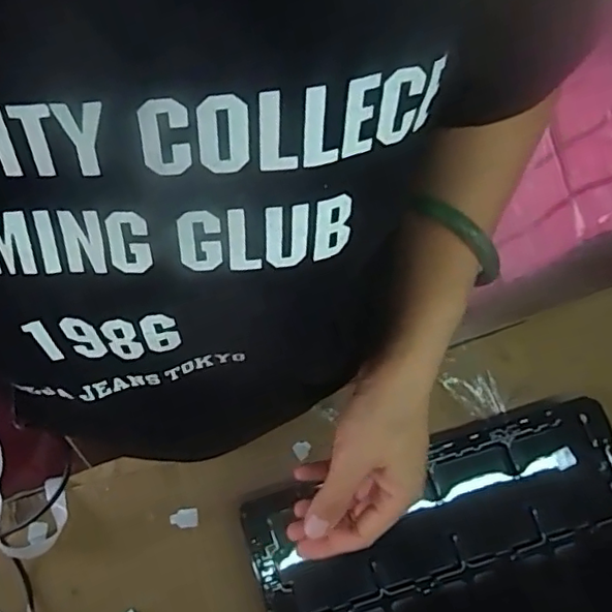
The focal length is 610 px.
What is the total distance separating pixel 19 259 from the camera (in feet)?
0.739

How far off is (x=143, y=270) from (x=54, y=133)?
5.7cm

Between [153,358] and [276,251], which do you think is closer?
[276,251]

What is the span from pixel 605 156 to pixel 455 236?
673 millimetres

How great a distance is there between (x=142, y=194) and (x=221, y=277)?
4.4 cm

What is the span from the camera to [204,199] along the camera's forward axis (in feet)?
0.699

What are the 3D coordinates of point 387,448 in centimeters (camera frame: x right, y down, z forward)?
(4.9, 8.9, 37.7)

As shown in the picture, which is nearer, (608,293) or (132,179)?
(132,179)

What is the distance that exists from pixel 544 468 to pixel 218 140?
1.721ft

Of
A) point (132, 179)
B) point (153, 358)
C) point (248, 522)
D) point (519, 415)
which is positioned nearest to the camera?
point (132, 179)

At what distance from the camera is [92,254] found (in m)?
0.226

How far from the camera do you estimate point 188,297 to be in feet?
0.798

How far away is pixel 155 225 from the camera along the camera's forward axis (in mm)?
218

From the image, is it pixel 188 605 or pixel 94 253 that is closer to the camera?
pixel 94 253

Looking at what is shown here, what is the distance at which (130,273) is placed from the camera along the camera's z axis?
0.229 m

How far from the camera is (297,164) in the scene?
0.682 ft

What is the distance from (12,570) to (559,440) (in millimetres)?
557

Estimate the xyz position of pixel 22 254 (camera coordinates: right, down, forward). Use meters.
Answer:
(-0.109, -0.020, 0.224)

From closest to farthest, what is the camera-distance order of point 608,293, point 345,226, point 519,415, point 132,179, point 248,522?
point 132,179
point 345,226
point 248,522
point 519,415
point 608,293

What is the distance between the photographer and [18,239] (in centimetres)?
22.1

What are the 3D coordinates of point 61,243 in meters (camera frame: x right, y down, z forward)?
(-0.094, -0.024, 0.224)

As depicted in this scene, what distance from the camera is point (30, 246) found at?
8.80 inches

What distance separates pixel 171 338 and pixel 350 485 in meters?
0.172
